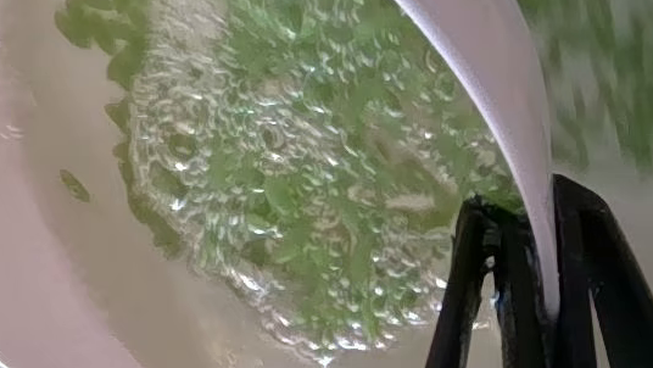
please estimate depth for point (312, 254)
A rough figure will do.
16 cm
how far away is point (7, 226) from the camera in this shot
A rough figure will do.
17 cm
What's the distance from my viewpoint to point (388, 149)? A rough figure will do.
15 cm
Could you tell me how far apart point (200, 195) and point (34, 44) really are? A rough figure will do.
4 cm
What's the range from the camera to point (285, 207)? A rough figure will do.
16 cm
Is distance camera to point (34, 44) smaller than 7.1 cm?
No
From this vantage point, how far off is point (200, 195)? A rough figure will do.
17 cm
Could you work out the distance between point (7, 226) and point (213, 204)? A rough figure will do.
4 cm
